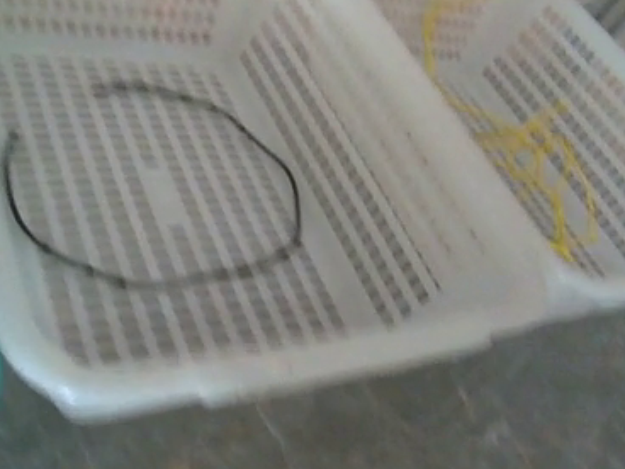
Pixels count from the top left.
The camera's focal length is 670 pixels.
| viewer distance to the spot at pixel <242, 124> | 19.3 inches |
| the spot at pixel <36, 214> z-depth | 14.0 inches |
| line length the spot at pixel <242, 124> to the spot at pixel <333, 73> | 3.1 inches |
| spatial distance the spot at pixel <101, 389> to the spot at pixel <36, 214> | 7.3 inches |
| the spot at pixel <333, 73> depth | 17.8 inches |
| the spot at pixel <152, 28> depth estimate | 19.2 inches |
